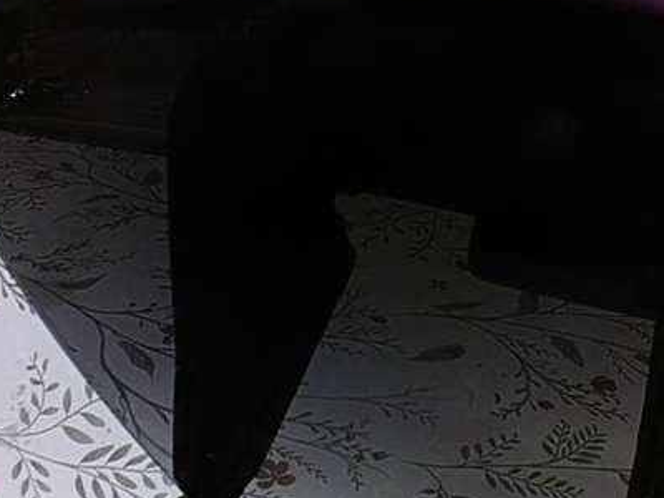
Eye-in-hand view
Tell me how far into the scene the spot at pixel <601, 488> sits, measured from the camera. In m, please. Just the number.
0.066
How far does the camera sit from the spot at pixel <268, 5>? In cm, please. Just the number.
3.5
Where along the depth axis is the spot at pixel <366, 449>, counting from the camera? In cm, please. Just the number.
7.3
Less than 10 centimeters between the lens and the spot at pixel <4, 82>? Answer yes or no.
yes
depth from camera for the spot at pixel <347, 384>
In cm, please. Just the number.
6.3
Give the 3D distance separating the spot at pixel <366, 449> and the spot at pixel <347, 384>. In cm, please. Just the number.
1.5
